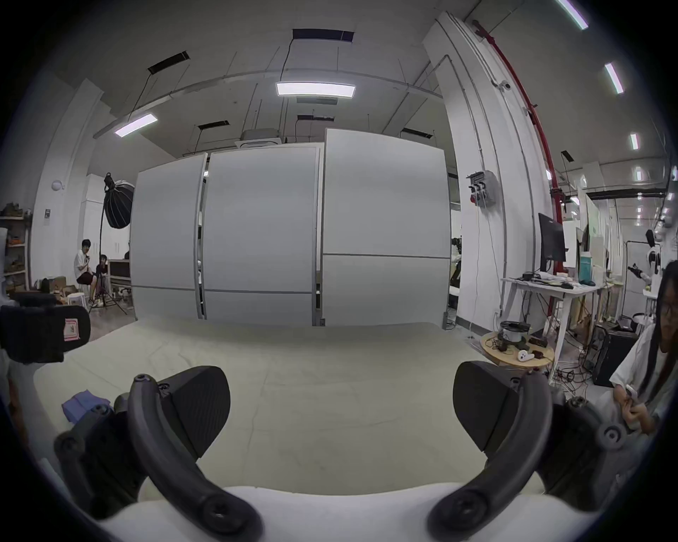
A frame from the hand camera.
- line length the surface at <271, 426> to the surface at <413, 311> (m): 1.53
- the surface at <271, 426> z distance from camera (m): 0.41
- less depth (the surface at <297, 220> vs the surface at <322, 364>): surface at <322, 364>
